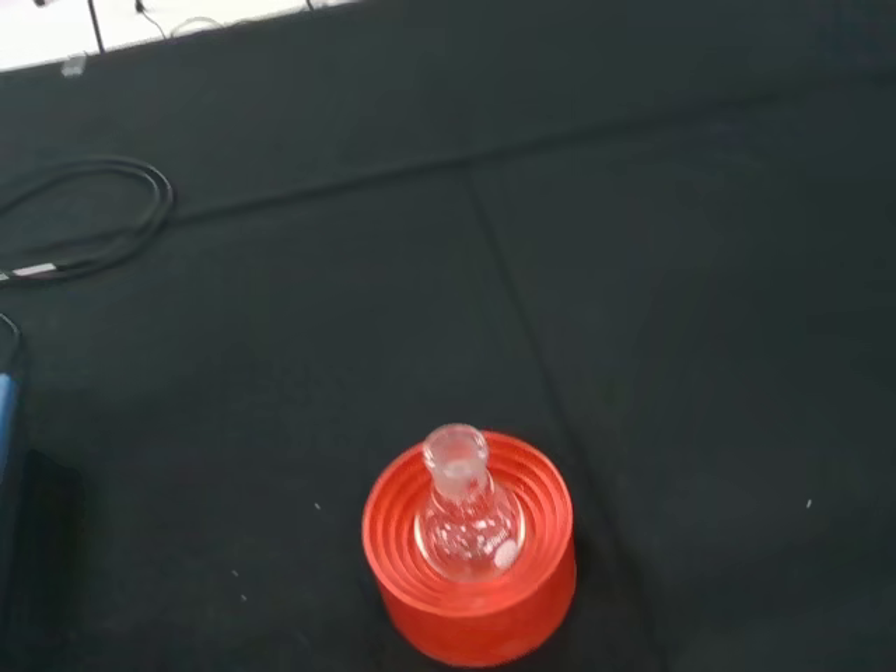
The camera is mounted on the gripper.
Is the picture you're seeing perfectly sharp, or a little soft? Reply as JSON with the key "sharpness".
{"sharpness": "a little soft"}
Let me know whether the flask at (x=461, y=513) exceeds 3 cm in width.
yes
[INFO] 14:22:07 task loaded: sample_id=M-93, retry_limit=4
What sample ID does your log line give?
The sample ID in the log line is M-93.
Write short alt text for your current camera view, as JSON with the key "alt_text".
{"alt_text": "A clear glass flask sitting in a round red holder on a black surface, with a black cable off to the left"}
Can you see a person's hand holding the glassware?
No, no hand is visible.
